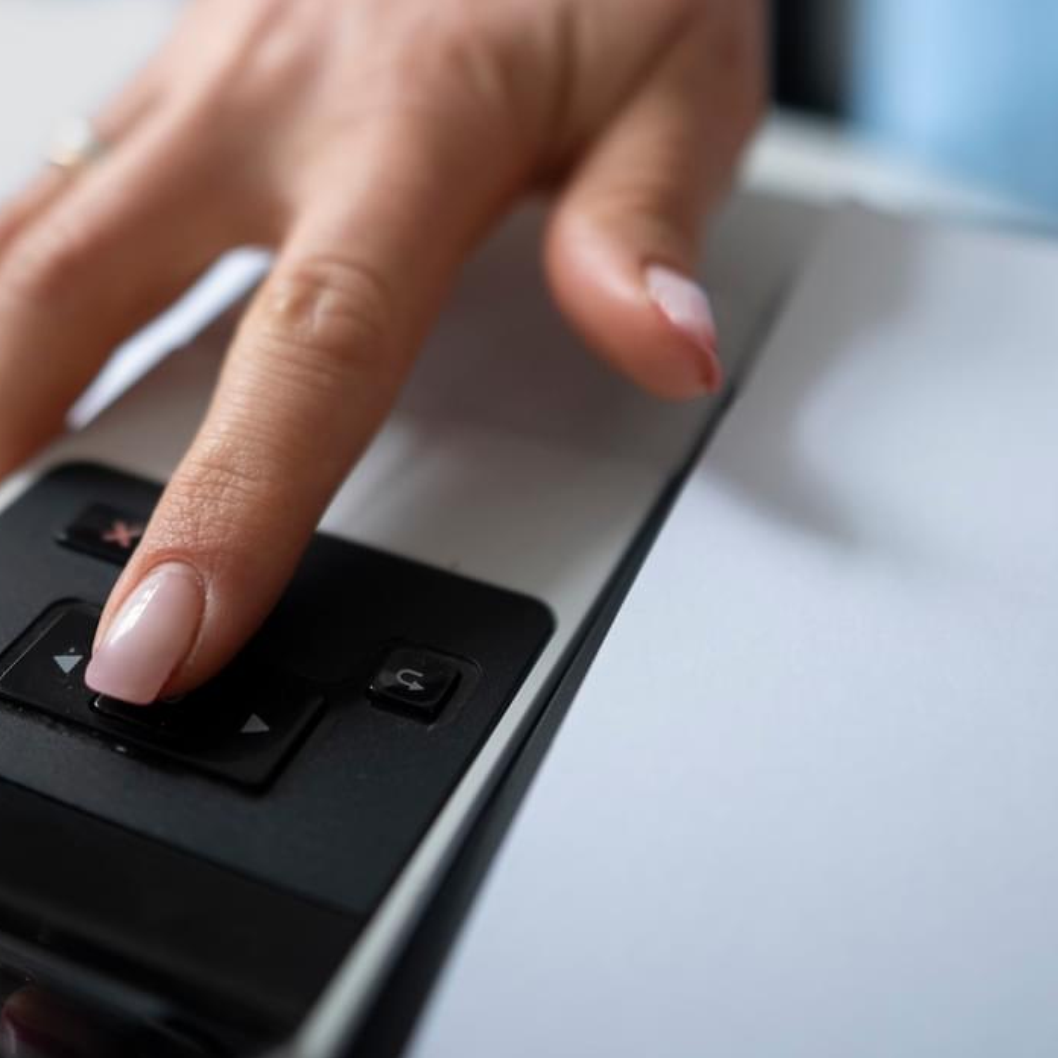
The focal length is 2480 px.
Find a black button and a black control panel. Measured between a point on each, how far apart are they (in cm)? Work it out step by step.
Black button: at (167, 730), depth ≈ 24.4 cm
Black control panel: at (85, 801), depth ≈ 23.6 cm
Offset in the image plane ≈ 0.9 cm
Depth offset = 24.4 − 23.6 = 0.8 cm
Total distance = √(offset in the image plane² + depth offset²) = √(0.9² + 0.8²) = 1.2 cm
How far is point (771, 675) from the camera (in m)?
0.238
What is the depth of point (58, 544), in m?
0.271
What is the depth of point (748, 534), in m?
0.255
